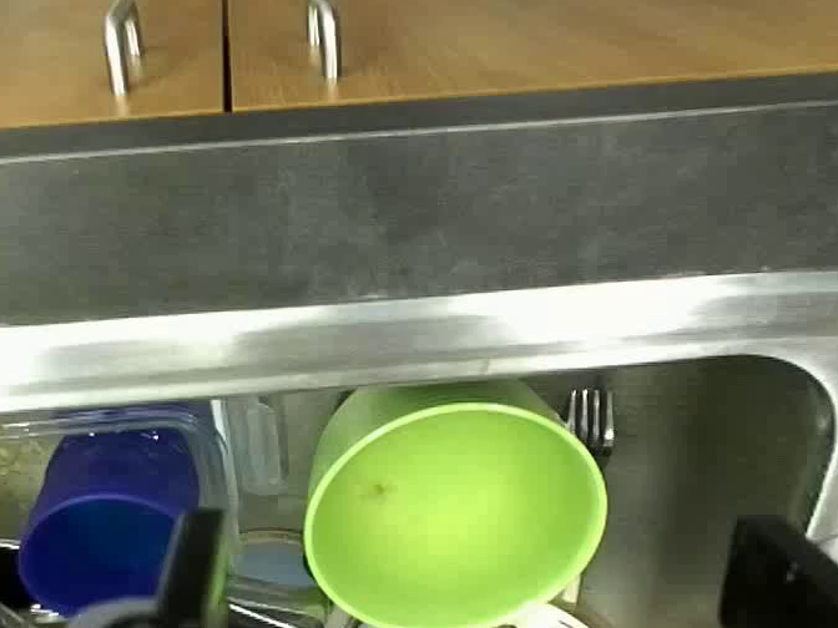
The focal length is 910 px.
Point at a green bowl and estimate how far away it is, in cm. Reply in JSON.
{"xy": [454, 521], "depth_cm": 49.7}
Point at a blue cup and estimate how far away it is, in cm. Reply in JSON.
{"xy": [116, 496], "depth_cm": 38.6}
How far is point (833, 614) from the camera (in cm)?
12.8
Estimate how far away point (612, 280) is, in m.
0.321
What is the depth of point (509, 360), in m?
0.333
